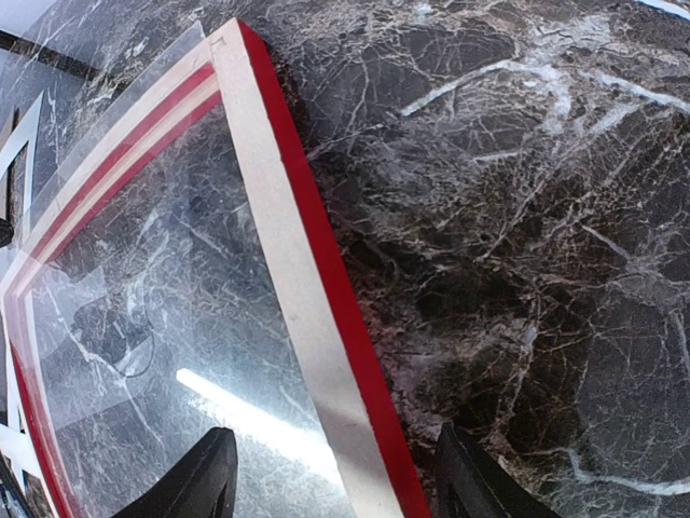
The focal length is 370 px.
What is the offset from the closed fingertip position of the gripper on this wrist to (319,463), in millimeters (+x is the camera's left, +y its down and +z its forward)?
(6, 23, 29)

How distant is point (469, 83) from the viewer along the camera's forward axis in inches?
4.17

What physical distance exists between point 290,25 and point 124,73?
0.136 m

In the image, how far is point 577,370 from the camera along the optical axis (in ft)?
0.291

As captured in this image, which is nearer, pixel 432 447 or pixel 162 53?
pixel 432 447

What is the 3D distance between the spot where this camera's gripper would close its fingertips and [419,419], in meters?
0.030

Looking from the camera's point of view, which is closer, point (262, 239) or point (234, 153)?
point (262, 239)

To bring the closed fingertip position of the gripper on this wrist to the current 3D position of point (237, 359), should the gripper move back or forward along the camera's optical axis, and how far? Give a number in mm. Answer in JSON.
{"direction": "forward", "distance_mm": 46}

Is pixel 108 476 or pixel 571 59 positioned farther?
pixel 108 476

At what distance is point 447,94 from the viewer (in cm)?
10.9

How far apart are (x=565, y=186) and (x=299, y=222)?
0.080 meters

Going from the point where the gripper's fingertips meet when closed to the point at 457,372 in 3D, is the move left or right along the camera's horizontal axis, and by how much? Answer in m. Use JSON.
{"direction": "right", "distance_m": 0.037}

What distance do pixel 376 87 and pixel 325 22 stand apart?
0.043m

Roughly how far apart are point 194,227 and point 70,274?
0.136 m

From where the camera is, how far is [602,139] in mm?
87

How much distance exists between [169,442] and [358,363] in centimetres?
12.3

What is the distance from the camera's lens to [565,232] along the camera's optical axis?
3.64 inches

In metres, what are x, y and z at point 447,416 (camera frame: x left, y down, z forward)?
(-0.035, 0.049, 0.105)

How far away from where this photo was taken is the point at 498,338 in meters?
0.100

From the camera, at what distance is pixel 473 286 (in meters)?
0.104

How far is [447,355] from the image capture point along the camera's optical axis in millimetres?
106

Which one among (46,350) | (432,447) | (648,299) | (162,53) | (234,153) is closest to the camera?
(648,299)

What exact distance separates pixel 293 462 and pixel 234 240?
0.090 metres

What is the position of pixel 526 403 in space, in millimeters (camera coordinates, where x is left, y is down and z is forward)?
(-57, 43, 94)

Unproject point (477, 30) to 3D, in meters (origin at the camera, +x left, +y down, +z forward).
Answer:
(-0.049, -0.079, 0.105)

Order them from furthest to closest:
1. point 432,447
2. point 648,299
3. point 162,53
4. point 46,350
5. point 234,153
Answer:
point 46,350
point 162,53
point 234,153
point 432,447
point 648,299

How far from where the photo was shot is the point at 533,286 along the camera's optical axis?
9.6 cm
